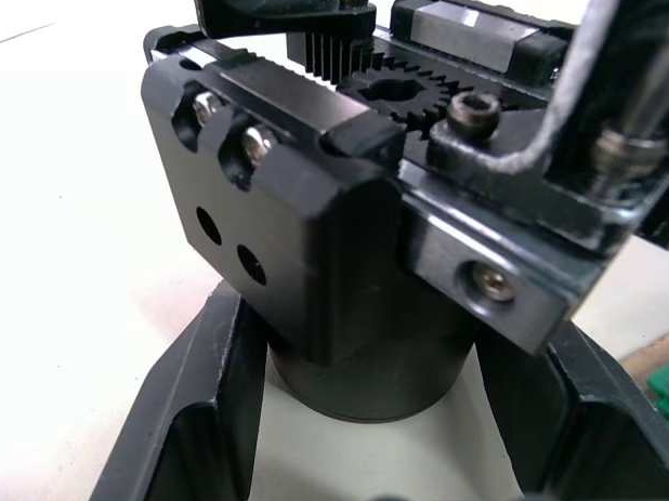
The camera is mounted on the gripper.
Question: Compared with the point at <436, 427>, is the point at <534, 466> farther from the camera? Return a boolean.
Answer: false

Question: Does the camera see the point at <62, 184> at a greater distance than the point at <419, 352>? Return a boolean.
Answer: true

Question: Is the point at <328, 423> nearer to the camera than the point at <477, 42>, or the other way round?
Answer: the point at <477, 42>

Question: Less than 200 millimetres from the camera: is that where the point at <279, 376> is? Return a boolean.
Answer: true

Question: Work out how far the point at <436, 427> is from the point at <534, 466>.
Answer: 24 millimetres

